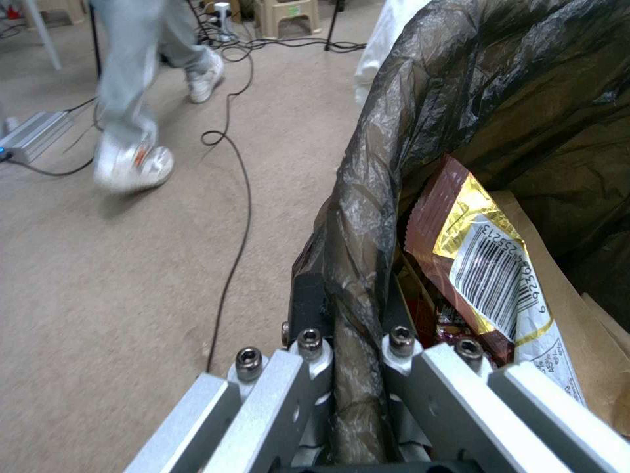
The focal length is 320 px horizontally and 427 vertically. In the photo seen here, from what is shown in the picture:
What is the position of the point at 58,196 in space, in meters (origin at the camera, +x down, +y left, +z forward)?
(-0.095, 0.808, 0.997)

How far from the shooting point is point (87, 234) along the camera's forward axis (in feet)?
2.90

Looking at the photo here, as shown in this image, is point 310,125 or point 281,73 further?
point 281,73

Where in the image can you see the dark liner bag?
[368, 223]

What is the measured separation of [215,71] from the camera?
143.0cm

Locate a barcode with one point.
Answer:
[482,262]

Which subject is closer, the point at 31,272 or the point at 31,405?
the point at 31,405

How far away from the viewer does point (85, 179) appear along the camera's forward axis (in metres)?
1.05

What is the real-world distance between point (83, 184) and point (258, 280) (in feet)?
2.33

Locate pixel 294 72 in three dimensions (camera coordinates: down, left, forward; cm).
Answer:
(-60.7, 9.6, 156.8)

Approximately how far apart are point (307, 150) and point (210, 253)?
1.530 ft

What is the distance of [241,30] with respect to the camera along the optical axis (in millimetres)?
2023

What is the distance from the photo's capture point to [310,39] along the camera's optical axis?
187.8 cm

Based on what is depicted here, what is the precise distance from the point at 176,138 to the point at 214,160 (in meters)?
0.23

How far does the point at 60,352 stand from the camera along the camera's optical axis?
0.66 m

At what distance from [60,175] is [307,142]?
0.85m

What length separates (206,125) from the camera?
1.26 metres

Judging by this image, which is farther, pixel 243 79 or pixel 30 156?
pixel 243 79

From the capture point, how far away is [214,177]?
3.397ft
